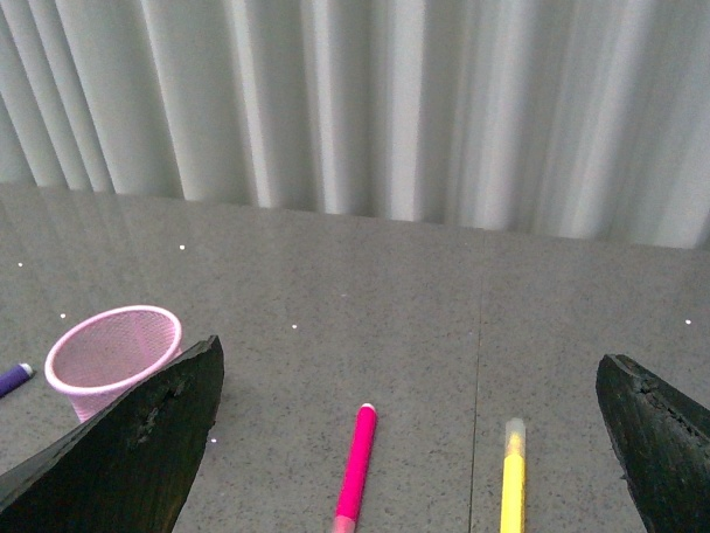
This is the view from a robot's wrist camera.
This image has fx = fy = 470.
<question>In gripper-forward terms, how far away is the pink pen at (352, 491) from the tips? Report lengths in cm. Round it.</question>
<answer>About 12 cm</answer>
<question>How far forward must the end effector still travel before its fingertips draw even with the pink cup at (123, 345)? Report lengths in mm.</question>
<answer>About 205 mm</answer>
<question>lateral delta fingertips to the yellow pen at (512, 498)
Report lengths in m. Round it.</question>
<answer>Right 0.09 m</answer>
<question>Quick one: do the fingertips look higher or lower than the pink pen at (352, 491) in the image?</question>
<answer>Higher</answer>
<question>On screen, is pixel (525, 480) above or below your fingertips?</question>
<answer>Below</answer>
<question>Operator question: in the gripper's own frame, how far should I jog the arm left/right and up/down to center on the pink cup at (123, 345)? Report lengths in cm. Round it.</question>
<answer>Left 21 cm, down 17 cm</answer>
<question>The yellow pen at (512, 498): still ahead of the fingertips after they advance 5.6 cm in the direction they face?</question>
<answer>Yep</answer>
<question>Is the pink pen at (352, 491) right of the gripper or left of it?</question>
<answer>Left</answer>
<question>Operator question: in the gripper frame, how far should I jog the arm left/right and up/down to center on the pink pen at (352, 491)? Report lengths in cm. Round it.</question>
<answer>Left 2 cm, down 23 cm</answer>
